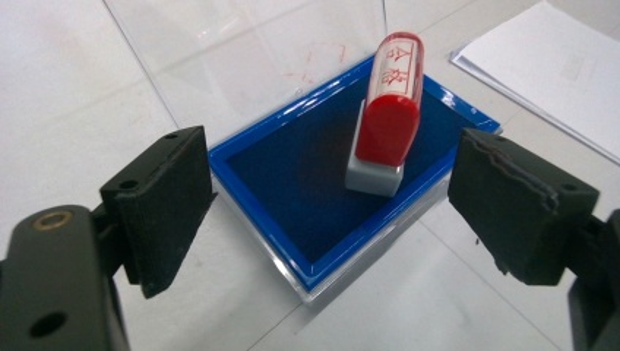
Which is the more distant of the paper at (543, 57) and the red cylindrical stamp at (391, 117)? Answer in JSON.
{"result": "paper"}
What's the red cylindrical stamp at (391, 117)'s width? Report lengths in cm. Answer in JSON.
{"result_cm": 1.7}
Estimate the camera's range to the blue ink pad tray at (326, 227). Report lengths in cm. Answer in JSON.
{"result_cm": 13.8}
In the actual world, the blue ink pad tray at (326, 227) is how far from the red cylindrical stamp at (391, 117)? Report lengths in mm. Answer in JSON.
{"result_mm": 55}
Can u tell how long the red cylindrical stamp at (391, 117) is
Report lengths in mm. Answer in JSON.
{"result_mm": 50}
